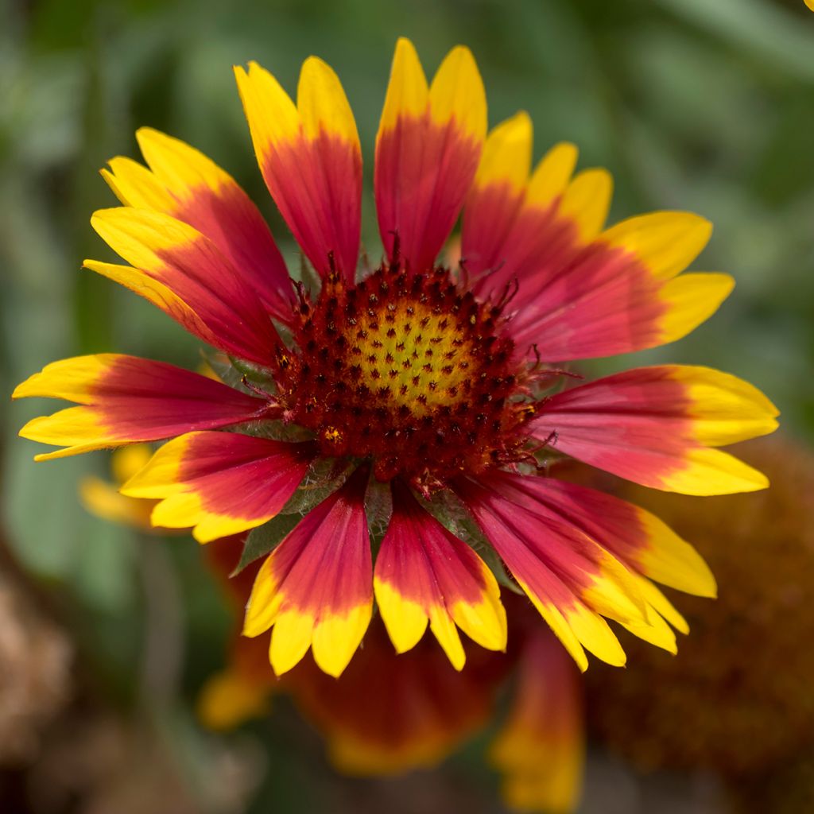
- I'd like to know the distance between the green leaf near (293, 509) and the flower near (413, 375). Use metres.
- Looks like 0.019 m.
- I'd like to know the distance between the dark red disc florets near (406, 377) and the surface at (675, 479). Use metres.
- Looks like 0.027 m.
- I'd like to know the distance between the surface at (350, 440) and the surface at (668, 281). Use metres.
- Looks like 0.036 m.
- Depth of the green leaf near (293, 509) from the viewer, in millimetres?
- It's 151 mm away.
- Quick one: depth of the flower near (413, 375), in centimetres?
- Looks like 16.1 cm.
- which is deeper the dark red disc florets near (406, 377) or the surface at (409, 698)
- The surface at (409, 698) is the farther one.
